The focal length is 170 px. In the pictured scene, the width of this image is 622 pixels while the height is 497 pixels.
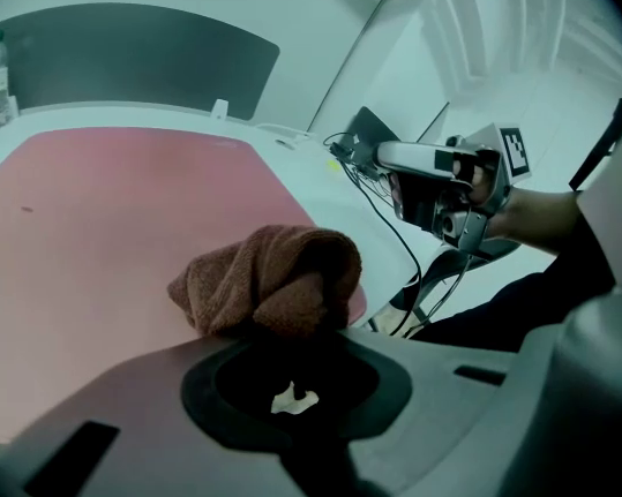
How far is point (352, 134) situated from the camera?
69.8 centimetres

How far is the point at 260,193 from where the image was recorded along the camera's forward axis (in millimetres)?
220

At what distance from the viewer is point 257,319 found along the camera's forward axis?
0.07 metres

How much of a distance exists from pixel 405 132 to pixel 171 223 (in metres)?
1.34

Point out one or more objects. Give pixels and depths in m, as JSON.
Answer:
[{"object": "bunched brown terry cloth", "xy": [269, 280], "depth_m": 0.084}]

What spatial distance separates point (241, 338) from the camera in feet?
0.23

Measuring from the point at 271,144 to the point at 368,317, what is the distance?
1.478ft

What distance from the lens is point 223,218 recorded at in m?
0.16

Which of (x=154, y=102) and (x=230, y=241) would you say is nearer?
(x=230, y=241)

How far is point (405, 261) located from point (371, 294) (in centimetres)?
16.8

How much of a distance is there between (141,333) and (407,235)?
0.54m

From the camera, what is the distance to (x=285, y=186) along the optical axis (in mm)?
275

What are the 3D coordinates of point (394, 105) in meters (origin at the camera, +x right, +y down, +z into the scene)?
(0.461, -0.751, 0.726)

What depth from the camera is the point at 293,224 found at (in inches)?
8.24

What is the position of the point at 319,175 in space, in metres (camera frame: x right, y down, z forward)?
(0.022, -0.176, 0.403)

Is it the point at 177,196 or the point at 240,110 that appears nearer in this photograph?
the point at 177,196

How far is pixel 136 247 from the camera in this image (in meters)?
0.09

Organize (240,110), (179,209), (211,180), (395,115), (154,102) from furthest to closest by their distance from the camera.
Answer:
(395,115) > (240,110) > (154,102) > (211,180) > (179,209)
